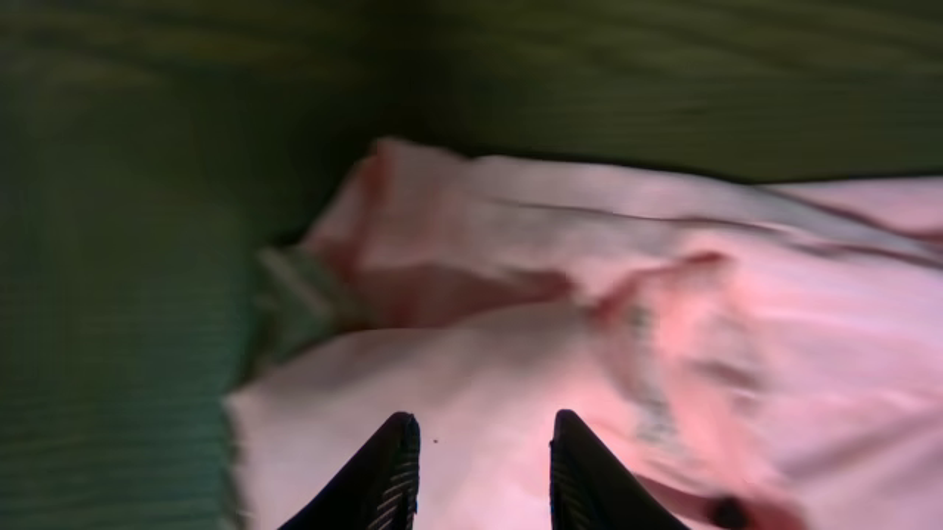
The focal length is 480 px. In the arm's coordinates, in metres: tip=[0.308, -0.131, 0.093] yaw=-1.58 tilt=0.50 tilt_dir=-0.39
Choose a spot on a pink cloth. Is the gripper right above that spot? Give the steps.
Pink cloth: pixel (705, 309)
Going straight down, the gripper lands at: (430, 363)
Error right in the picture ≈ 0.121 m
Error up in the picture ≈ 0.016 m
Picture right, in the arm's axes = (cos(yaw), sin(yaw)) = (cos(-1.58), sin(-1.58)) = (-0.009, -1.000)
Picture up, in the arm's axes = (-sin(yaw), cos(yaw)) = (1.000, -0.009)
Move = error right · picture right + error up · picture up = 0.121 · (-0.009, -1.000) + 0.016 · (1.000, -0.009) = (0.015, -0.121) m
New position = tip + move = (0.308, -0.131) + (0.015, -0.121) = (0.323, -0.252) m
Distance to move = √(0.015² + (-0.121)²) = 0.122 m
Lined up (within 0.02 m)? 0.122 ≥ 0.02, so no
